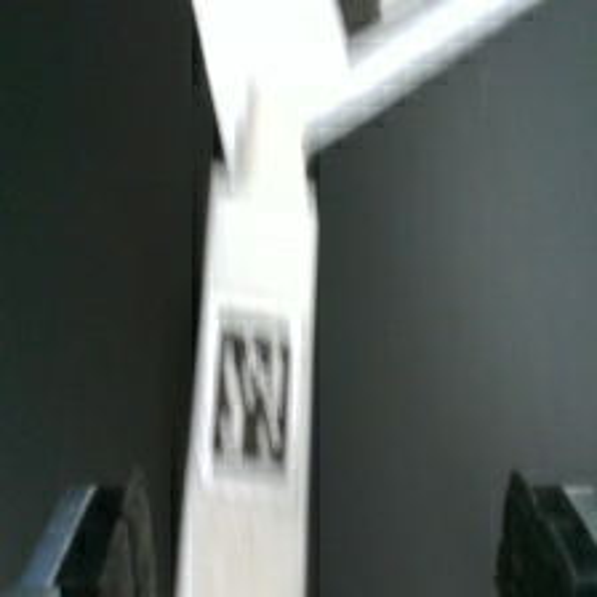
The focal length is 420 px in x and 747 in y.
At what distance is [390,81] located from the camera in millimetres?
177

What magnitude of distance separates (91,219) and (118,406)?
0.143 ft

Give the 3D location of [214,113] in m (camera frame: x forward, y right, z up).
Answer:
(0.171, -0.036, 0.041)

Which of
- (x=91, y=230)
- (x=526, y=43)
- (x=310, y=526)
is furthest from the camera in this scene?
(x=526, y=43)

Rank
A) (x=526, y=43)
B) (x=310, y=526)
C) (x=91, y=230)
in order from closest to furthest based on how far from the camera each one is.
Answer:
(x=310, y=526) → (x=91, y=230) → (x=526, y=43)

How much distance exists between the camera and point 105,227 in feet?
0.520

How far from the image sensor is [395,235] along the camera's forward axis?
0.161 meters

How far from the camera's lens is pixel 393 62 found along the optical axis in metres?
0.179

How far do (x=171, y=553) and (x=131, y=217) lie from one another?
72mm

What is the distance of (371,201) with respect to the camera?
0.538ft

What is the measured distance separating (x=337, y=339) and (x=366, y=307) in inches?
0.52

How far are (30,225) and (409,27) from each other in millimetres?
158

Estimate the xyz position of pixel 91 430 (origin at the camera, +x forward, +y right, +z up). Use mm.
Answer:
(141, -70, -26)

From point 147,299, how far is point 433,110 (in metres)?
0.120

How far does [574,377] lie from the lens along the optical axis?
0.493 feet

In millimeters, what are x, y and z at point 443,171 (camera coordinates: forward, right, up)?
(168, 56, 27)

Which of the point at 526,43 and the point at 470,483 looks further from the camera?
the point at 526,43

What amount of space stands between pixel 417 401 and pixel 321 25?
99 mm

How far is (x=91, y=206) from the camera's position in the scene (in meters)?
0.160

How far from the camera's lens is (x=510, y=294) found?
15.7 centimetres

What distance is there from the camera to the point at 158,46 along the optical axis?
6.97 inches

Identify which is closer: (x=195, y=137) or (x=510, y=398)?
(x=510, y=398)
